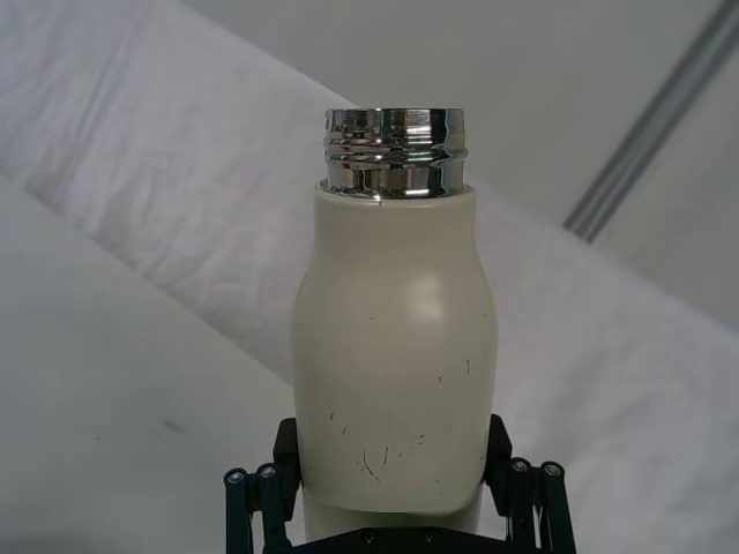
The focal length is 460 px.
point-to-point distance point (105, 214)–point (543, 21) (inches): 27.2
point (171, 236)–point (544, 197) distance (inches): 21.4
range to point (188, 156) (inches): 22.9
